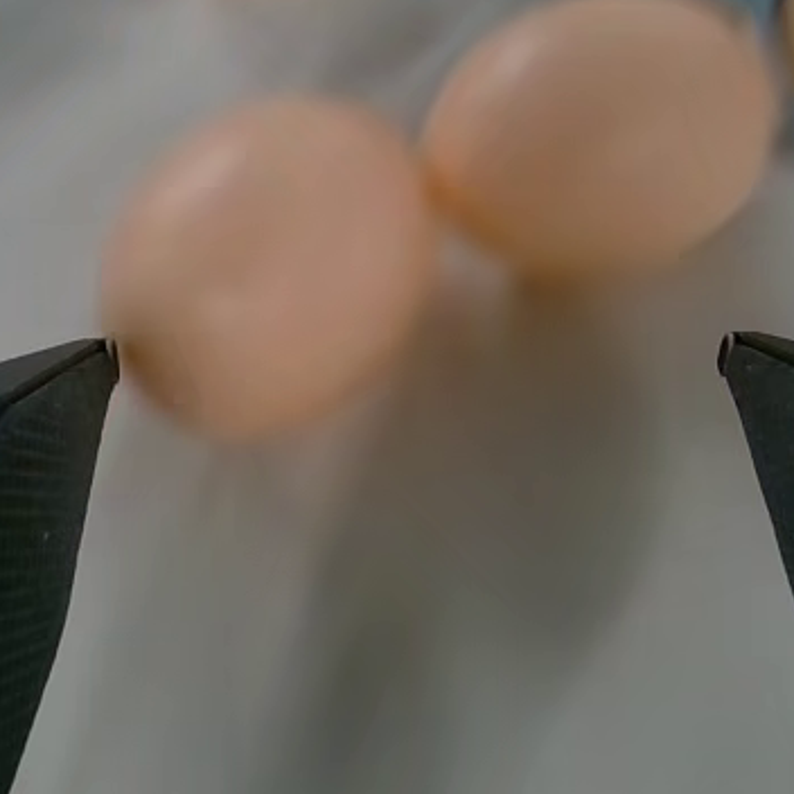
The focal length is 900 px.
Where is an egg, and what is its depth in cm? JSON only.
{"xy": [271, 256], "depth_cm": 9.9}
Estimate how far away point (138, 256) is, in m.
0.103
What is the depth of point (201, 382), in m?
0.101
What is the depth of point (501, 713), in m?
0.098
